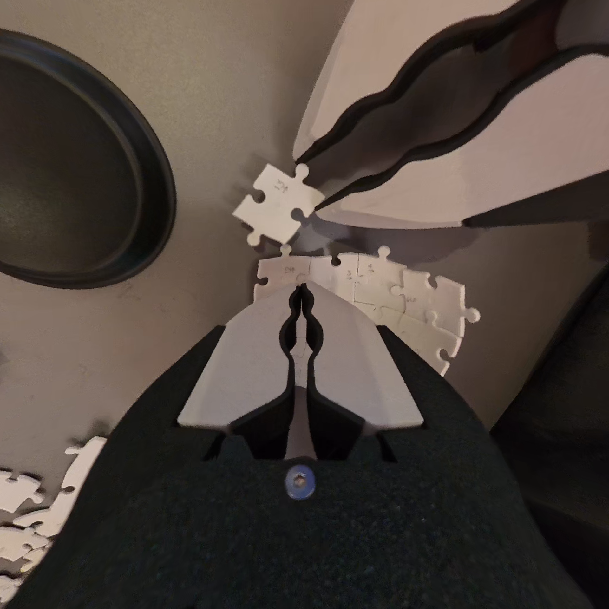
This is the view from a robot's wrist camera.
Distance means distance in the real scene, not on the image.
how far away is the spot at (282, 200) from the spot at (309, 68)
Approximately 5.8 cm.
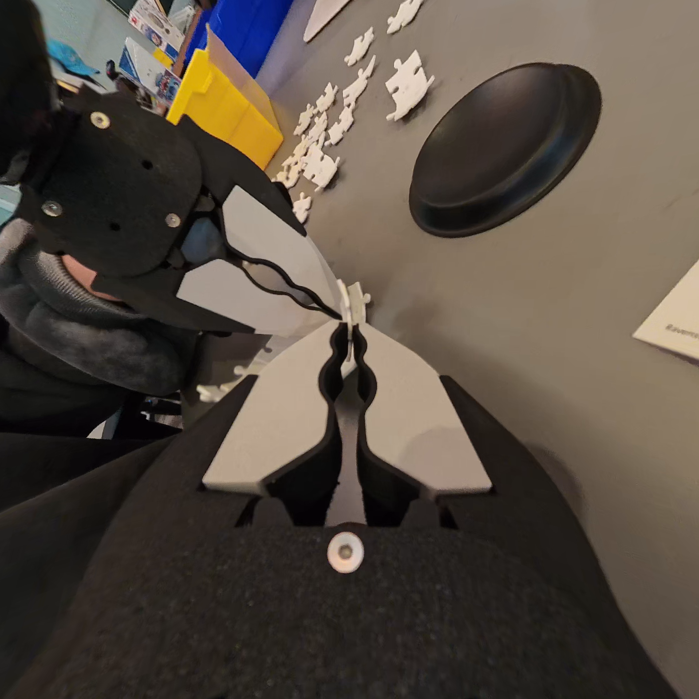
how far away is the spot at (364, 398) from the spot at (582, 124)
Approximately 14.4 cm.
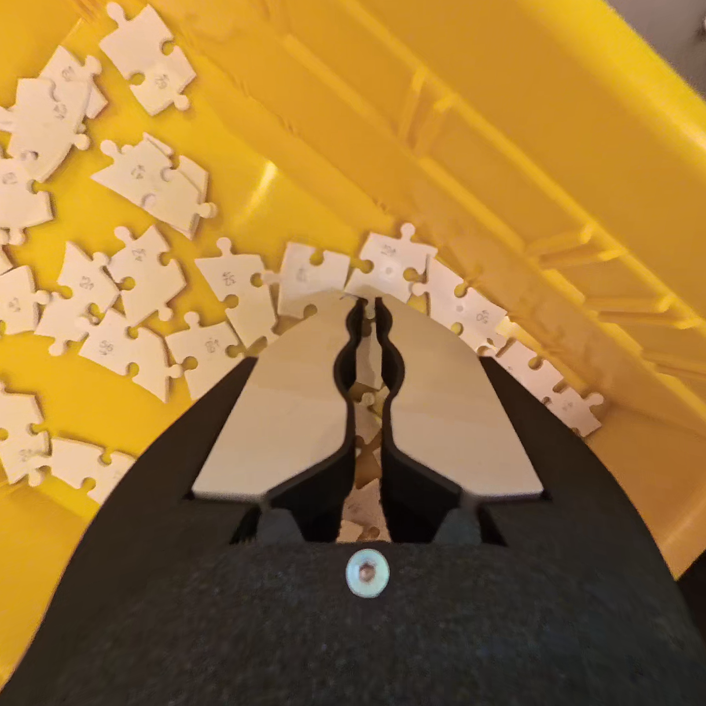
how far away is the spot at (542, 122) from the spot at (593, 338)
Approximately 7.9 cm.
